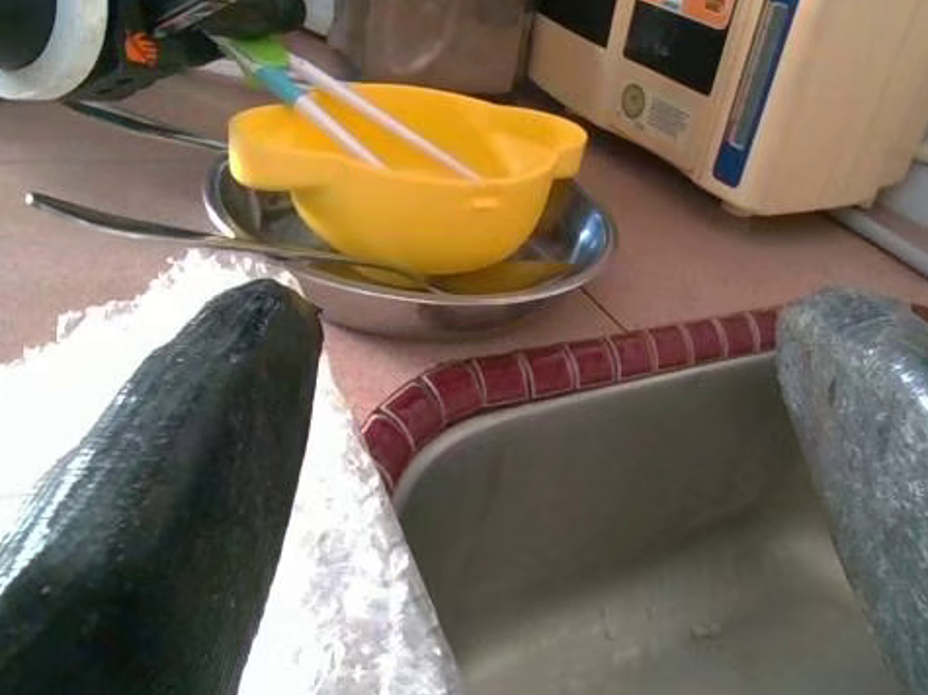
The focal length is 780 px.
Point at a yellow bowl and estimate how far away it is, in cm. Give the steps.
Pixel: (421, 217)
Edges: (230, 139), (543, 206)
Span in the image = √((543 − 230)² + (206 − 139)²) = 320 px
Real span ≈ 11.6 cm
Distance = focal length × real span / span in the image = 780 × 11.6 / 320 = 28.3 cm
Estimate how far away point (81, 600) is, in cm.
5.3
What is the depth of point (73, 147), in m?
0.371
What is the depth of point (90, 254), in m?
0.292
